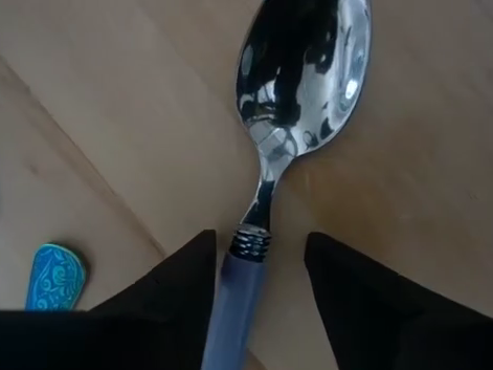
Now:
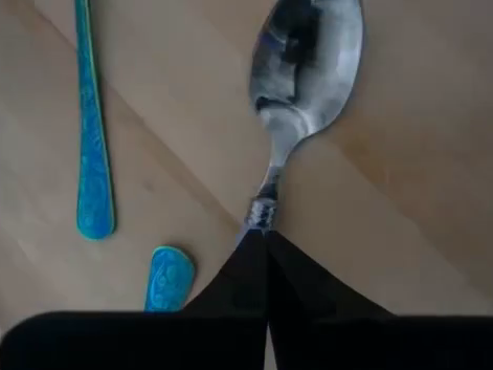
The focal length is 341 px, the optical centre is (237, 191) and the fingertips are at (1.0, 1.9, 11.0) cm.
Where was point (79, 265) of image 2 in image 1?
out of view
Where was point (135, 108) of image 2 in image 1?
[21, 76]
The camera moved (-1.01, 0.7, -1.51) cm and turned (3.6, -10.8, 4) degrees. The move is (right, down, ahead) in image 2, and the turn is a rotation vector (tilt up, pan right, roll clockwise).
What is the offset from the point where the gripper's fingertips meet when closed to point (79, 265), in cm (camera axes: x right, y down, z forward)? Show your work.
Match in image 1: out of view, so can't triangulate
Estimated depth: about 15.9 cm
Right of the camera = (x - centre x) * depth / focal length = (79 - 237) * 15.9 / 341 = -7.4 cm
Down from the camera = (y - centre y) * depth / focal length = (265 - 191) * 15.9 / 341 = 3.5 cm
From the fingertips = (right, down, depth) - fingertips = (-7.4, 3.5, 15.9) - (1.0, 1.9, 11.0) = (-8.4, 1.6, 4.9) cm
Between the fingers? no
